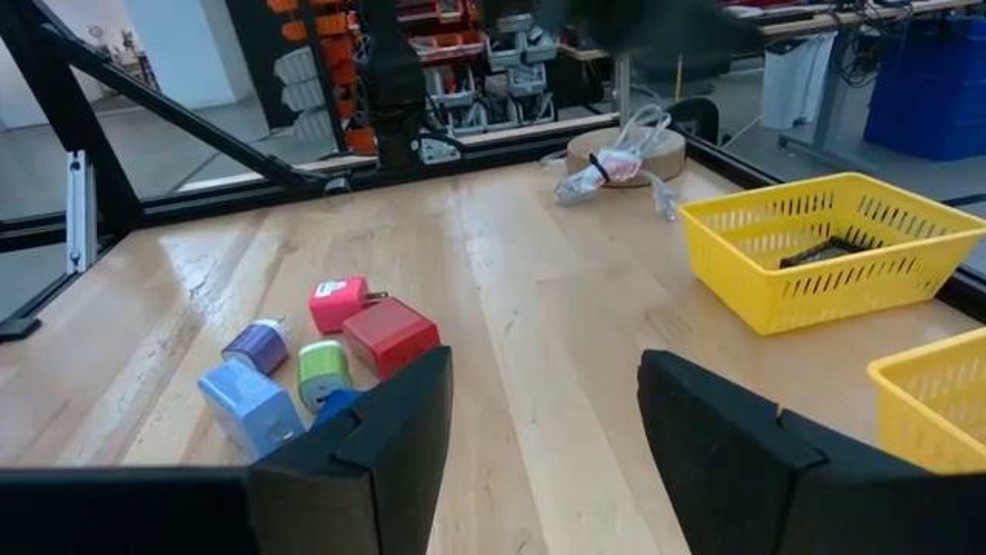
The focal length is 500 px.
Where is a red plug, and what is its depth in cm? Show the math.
Position in the image: (392, 333)
Edges: (356, 356), (419, 314)
Size in the image = sqrt((419 - 356)**2 + (356 - 314)**2) = 76 px
Actual size ~ 5.2 cm
Depth = focal length * actual size / size in the image = 500 * 5.2 / 76 = 34.2 cm
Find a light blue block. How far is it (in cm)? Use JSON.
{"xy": [248, 401], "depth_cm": 26.5}
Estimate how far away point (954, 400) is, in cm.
23.4
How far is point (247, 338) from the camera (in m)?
0.34
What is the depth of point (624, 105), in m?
0.58
